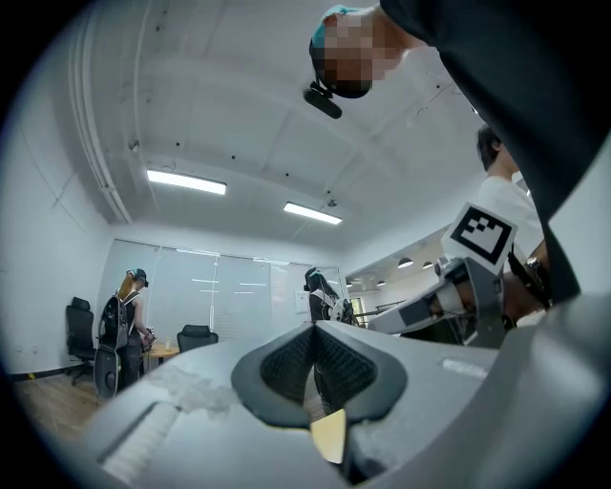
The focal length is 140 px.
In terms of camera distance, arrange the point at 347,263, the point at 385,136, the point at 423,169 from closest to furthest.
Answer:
the point at 385,136 < the point at 423,169 < the point at 347,263

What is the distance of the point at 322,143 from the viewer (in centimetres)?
206.6

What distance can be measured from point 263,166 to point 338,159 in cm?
134.0

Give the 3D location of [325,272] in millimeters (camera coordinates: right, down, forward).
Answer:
(414, 625, 3417)

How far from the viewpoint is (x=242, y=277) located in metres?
2.389

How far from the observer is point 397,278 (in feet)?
16.937

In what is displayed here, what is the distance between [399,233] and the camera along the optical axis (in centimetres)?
255.7

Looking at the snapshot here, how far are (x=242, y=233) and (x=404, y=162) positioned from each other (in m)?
3.568

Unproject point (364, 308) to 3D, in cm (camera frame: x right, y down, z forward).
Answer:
(240.6, 266.3, 565.3)

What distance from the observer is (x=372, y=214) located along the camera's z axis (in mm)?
3221

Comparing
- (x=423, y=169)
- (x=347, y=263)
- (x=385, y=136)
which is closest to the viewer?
(x=385, y=136)

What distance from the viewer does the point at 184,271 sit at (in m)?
1.881

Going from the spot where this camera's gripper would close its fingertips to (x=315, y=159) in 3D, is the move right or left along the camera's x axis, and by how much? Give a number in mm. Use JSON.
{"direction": "right", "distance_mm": 128}

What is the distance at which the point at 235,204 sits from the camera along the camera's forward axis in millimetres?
2739

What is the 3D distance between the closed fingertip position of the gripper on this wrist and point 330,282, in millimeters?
3409

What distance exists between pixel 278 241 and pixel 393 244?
2.406m

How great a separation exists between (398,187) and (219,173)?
346.3 cm

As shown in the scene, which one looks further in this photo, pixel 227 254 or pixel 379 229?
pixel 379 229

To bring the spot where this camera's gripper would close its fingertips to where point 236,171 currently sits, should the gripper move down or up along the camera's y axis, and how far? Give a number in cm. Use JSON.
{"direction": "up", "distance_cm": 126.6}

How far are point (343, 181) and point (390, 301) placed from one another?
16.792 ft

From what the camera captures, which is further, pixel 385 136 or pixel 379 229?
pixel 379 229

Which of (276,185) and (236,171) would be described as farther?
(276,185)

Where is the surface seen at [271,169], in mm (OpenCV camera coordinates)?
(-645, -1378, 2346)

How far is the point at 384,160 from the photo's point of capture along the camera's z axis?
2257 mm

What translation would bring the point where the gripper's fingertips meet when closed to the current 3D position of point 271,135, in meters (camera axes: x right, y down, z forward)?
(-0.545, -1.711, 1.680)

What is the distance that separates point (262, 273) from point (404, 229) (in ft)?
9.350

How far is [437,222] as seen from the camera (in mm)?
1933
